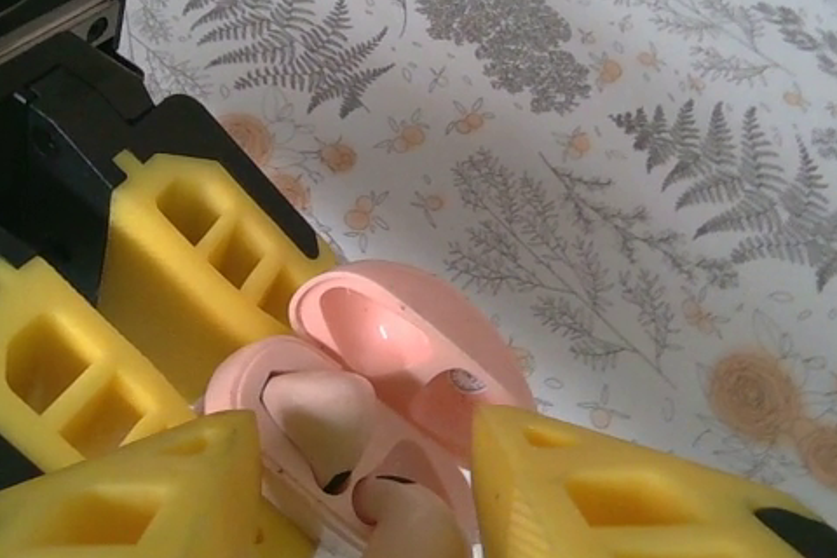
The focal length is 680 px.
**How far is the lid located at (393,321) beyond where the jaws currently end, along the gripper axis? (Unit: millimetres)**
18 millimetres.

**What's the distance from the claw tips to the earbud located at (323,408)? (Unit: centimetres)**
0.7 centimetres.

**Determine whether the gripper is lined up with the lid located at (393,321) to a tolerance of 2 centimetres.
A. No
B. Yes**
B

